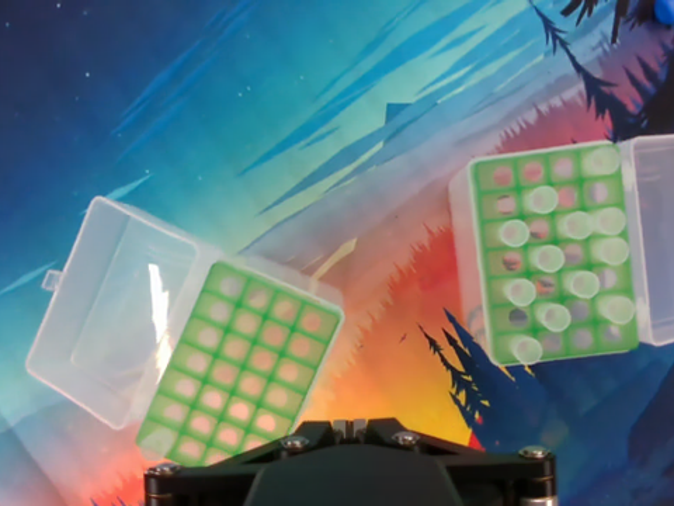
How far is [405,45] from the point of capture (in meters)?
0.501

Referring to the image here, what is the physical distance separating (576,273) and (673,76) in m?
0.232

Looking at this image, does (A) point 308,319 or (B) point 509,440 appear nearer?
(A) point 308,319

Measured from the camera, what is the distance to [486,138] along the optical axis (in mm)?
502

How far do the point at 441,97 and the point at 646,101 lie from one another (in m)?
0.160

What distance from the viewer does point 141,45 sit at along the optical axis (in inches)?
20.12

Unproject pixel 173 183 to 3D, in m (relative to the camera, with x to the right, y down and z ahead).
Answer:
(-0.131, -0.056, 0.515)

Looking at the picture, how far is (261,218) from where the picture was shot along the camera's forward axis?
0.513m

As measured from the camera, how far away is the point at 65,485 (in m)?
0.529

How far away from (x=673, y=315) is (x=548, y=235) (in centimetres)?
16.5

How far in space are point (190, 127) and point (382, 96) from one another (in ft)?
0.510

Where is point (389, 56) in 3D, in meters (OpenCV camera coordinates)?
(0.042, -0.154, 0.502)

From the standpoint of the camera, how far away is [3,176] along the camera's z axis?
0.521 m

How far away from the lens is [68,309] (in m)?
0.439

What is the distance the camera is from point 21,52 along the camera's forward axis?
20.29 inches

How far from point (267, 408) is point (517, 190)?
0.198 metres

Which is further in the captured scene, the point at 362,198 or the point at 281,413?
the point at 362,198

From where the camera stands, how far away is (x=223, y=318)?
0.382 m

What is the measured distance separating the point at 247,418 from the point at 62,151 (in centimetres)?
27.9

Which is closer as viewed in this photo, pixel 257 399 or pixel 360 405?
pixel 257 399

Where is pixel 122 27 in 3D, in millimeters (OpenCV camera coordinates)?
(-169, -178, 511)
